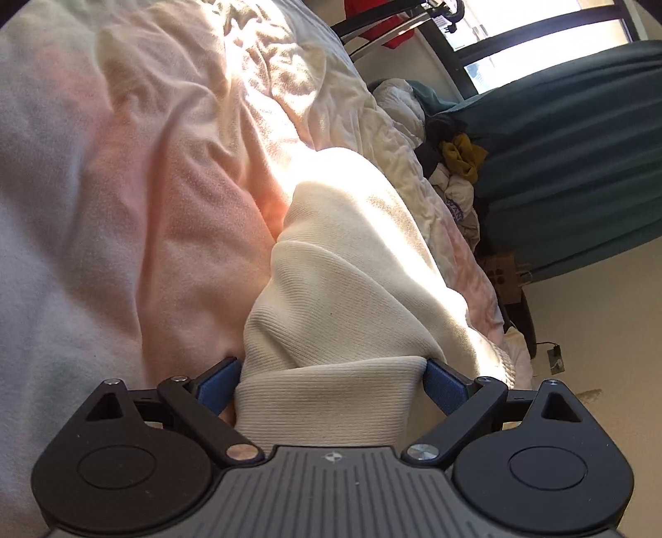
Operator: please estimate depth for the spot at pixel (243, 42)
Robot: About 22.9 cm.
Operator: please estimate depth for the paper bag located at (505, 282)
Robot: About 164.4 cm.
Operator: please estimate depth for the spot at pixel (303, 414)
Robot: About 11.5 cm.
